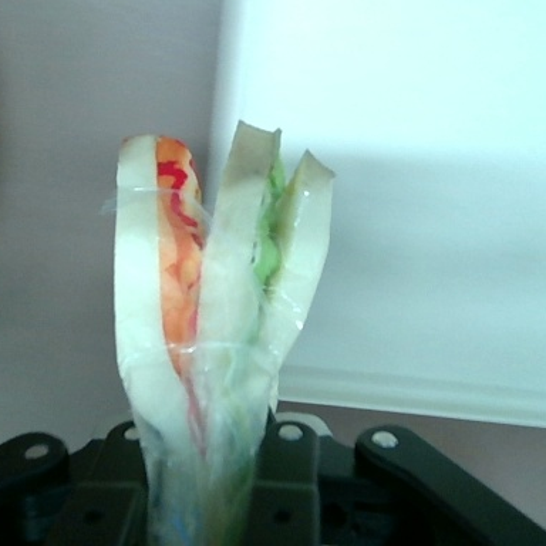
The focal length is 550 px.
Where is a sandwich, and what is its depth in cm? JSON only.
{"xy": [218, 319], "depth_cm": 11.9}
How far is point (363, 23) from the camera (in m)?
0.289
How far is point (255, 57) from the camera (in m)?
0.292
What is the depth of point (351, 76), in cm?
29.5
